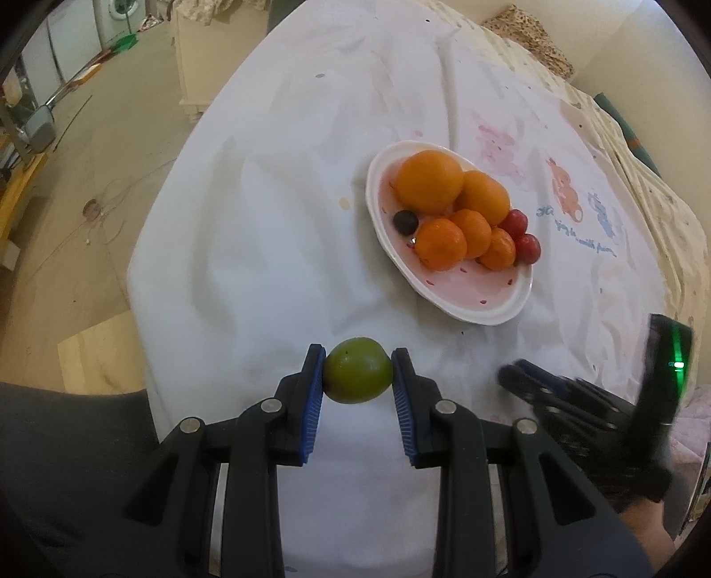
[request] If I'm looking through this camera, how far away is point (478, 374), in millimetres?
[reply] 210 mm
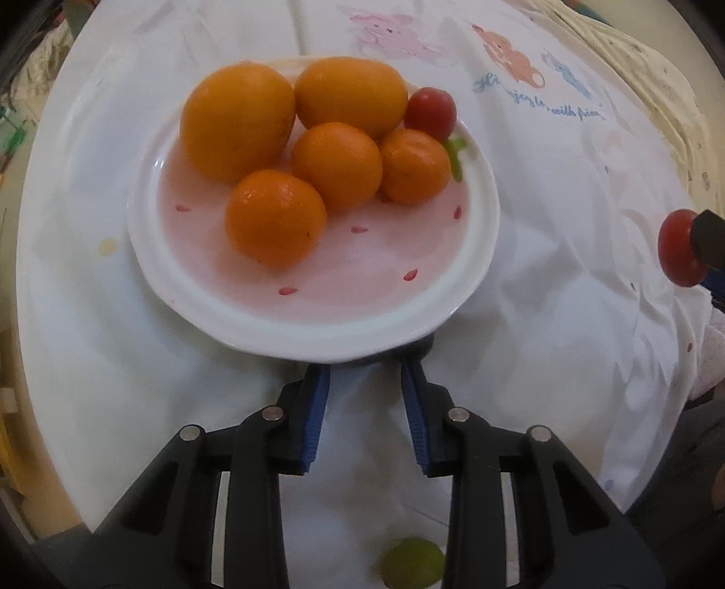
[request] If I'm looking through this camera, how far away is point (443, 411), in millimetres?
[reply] 76 mm
